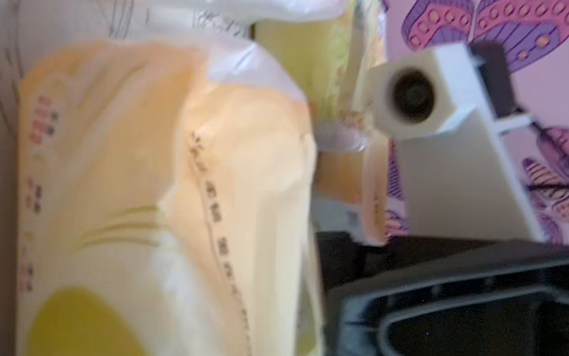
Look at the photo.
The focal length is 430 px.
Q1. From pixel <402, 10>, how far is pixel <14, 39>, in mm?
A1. Around 578 millimetres, point to point.

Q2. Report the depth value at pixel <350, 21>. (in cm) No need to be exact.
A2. I'd say 19 centimetres.

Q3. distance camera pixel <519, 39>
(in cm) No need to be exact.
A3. It's roughly 57 centimetres from the lens.

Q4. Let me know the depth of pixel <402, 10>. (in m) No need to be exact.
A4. I'd say 0.59 metres.

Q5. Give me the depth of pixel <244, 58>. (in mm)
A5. It's 73 millimetres away.

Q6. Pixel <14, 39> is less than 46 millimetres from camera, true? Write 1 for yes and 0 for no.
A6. 0

